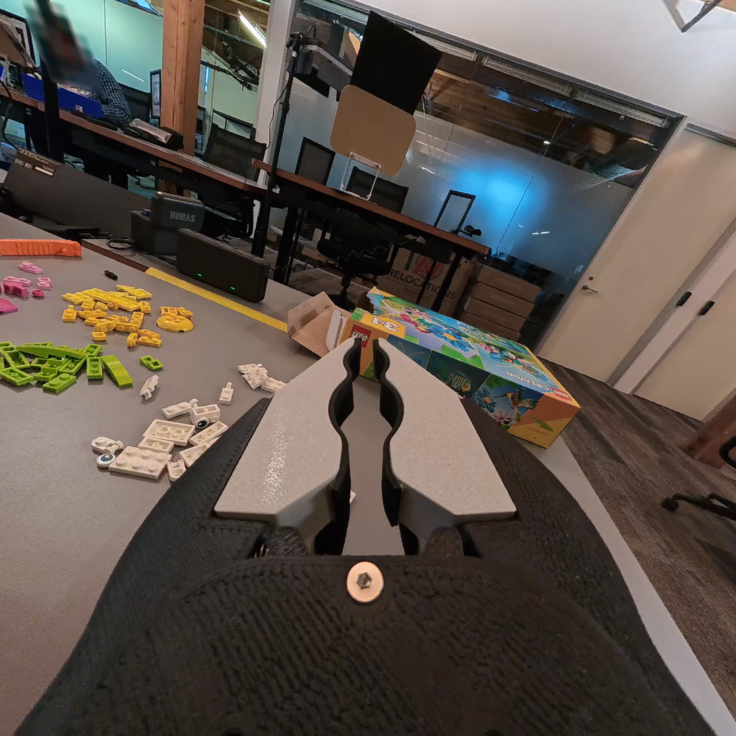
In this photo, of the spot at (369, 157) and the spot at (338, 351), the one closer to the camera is the spot at (338, 351).
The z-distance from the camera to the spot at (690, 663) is 0.18 m.
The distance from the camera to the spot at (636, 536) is 1.38 m.
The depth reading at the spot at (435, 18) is 2.79 m.
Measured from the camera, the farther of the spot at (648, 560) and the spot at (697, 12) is the spot at (697, 12).
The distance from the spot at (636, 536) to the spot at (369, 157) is 2.08 m.
